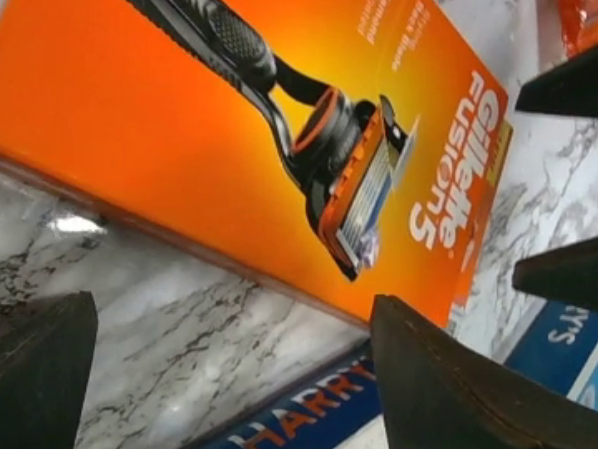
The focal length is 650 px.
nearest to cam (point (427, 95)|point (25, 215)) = Point (25, 215)
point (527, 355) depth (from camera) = 33.2 centimeters
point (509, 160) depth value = 31.0 centimeters
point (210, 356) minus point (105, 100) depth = 6.0 centimeters
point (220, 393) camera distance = 18.8 centimeters
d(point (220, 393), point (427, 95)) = 11.1 centimeters
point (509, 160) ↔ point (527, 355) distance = 9.9 centimeters
